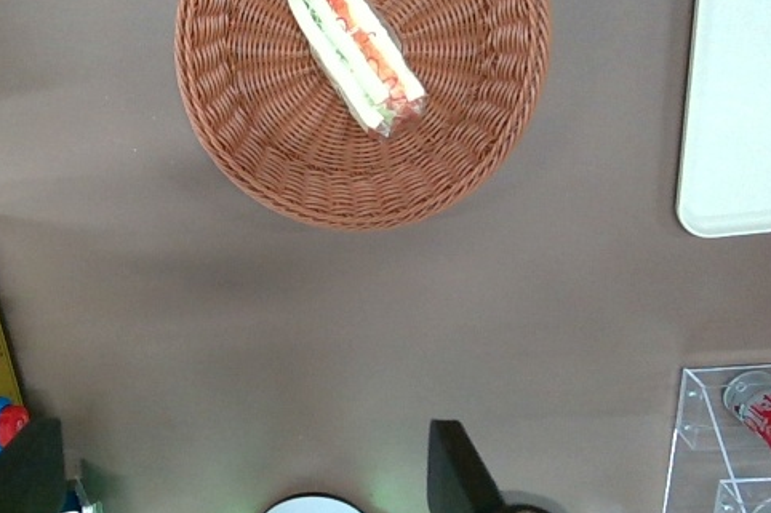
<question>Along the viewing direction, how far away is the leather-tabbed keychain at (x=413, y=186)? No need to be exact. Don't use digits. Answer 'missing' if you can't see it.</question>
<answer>missing</answer>
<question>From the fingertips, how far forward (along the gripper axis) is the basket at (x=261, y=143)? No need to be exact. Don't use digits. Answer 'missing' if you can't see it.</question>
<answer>forty-one centimetres</answer>
